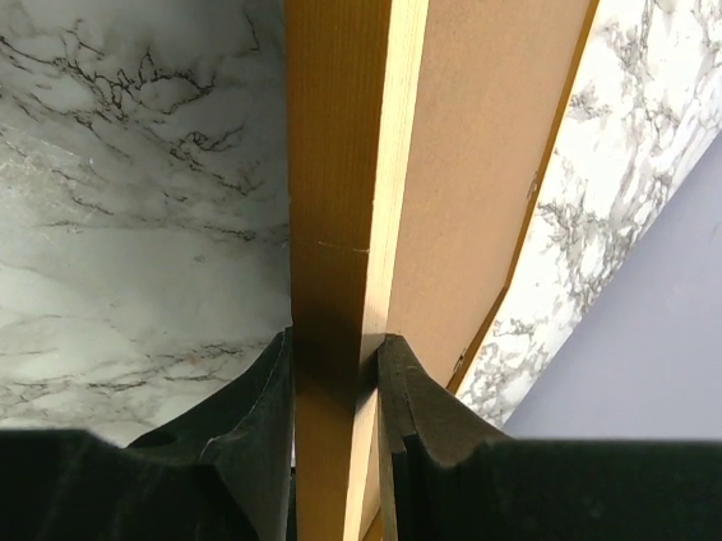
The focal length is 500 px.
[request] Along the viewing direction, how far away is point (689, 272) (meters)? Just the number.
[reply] 0.731
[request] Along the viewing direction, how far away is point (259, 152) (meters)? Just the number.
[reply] 0.247
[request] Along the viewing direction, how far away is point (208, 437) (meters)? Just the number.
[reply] 0.074
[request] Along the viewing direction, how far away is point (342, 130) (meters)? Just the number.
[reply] 0.096
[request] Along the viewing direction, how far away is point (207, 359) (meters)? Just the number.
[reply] 0.296
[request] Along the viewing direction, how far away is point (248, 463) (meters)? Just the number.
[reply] 0.071
